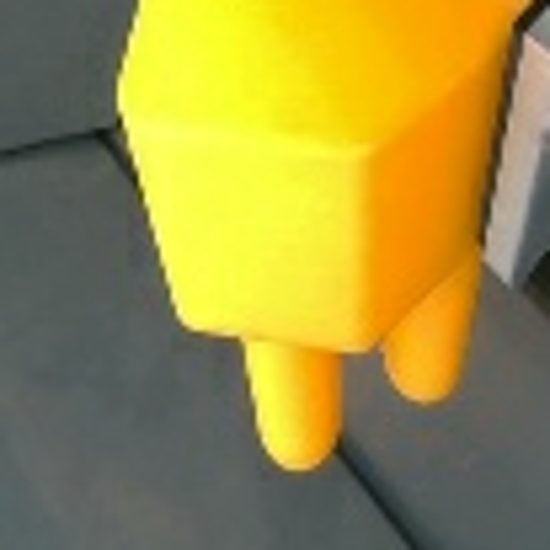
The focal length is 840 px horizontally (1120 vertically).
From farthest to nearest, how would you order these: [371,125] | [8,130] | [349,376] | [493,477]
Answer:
[8,130]
[349,376]
[493,477]
[371,125]

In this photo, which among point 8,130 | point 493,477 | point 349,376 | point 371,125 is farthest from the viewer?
point 8,130

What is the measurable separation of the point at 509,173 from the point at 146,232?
1.252 ft

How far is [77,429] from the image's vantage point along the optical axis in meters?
0.44

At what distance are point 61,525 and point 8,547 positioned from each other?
2.6 cm

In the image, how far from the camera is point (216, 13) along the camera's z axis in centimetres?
11.2

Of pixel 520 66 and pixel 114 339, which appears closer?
pixel 520 66

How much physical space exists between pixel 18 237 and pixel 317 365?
370 millimetres

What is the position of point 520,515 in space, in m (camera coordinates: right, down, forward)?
(0.114, 0.084, 0.384)

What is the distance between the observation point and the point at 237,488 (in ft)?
1.39

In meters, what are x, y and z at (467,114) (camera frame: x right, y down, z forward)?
(0.026, -0.016, 0.112)

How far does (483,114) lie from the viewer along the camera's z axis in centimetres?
11.6

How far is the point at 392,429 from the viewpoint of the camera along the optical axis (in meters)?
0.42

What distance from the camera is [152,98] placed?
4.26 inches

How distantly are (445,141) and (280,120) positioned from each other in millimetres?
24

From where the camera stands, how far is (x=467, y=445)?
0.40m

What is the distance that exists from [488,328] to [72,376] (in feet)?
0.72

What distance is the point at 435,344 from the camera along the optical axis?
17.1 centimetres

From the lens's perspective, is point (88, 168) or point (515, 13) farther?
point (88, 168)

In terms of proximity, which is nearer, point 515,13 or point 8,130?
point 515,13

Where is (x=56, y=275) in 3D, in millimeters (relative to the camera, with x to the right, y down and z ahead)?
(-123, 0, 479)

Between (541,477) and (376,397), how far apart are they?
3.42 inches

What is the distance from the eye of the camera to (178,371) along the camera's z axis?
0.45m
